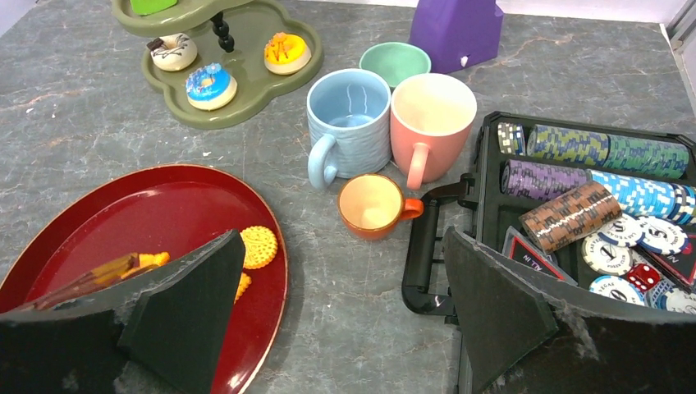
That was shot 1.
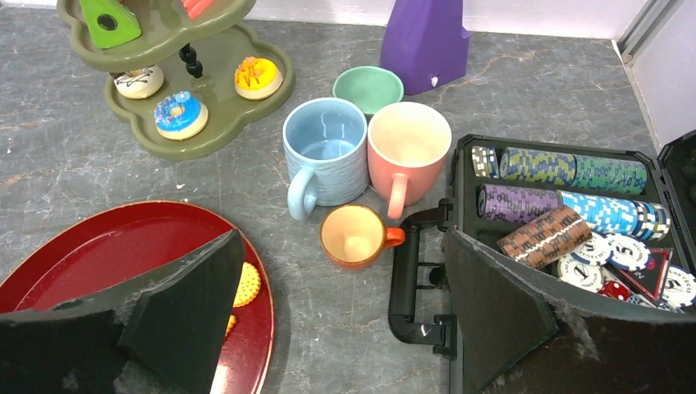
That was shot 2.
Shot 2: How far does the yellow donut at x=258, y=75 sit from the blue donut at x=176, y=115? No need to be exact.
5 inches
